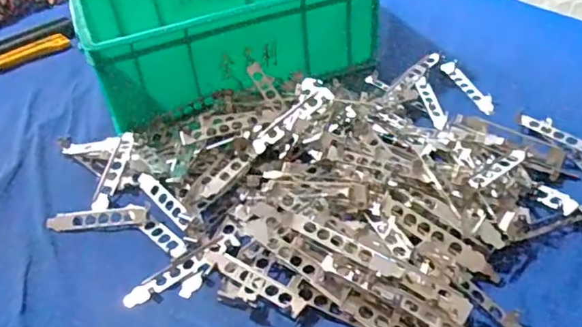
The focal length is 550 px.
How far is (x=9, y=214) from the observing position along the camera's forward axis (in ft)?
2.149

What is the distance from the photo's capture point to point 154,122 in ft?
2.423

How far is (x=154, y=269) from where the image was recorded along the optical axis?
1.847 ft

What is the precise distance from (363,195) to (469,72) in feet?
1.108

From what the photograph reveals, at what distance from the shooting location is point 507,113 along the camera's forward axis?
71.2cm

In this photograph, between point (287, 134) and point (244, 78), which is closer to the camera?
point (287, 134)

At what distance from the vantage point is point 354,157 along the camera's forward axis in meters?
0.595

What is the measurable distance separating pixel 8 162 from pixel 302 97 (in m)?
0.401

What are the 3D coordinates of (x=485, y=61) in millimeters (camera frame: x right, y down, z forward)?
(297, -157, 823)

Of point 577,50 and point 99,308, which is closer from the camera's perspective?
point 99,308

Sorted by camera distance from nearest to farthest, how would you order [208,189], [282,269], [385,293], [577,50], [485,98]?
[385,293] → [282,269] → [208,189] → [485,98] → [577,50]

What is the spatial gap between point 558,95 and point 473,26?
9.23 inches

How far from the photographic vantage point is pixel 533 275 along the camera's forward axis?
1.668 feet

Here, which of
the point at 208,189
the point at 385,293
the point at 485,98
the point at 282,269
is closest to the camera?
the point at 385,293

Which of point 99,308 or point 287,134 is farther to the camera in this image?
point 287,134

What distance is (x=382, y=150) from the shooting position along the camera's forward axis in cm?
60.2

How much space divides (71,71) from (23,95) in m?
0.084

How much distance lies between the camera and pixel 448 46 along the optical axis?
2.814 feet

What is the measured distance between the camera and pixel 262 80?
70.4cm

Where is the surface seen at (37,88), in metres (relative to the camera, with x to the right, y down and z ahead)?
(-0.408, -0.123, 0.880)

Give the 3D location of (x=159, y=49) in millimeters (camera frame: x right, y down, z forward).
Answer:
(-165, -145, 684)

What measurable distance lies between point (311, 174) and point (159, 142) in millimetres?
211

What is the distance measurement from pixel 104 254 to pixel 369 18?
47.7 centimetres
